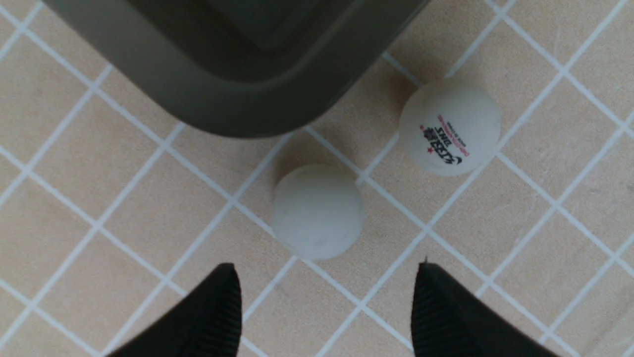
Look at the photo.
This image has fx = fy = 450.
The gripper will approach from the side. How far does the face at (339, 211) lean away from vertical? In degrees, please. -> 68
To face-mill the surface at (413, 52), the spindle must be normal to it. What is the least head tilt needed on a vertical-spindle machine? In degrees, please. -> 0
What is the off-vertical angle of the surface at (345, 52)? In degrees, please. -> 85
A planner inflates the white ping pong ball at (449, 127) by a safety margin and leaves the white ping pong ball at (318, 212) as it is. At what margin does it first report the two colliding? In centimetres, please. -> 2.5
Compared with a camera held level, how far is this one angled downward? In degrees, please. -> 85
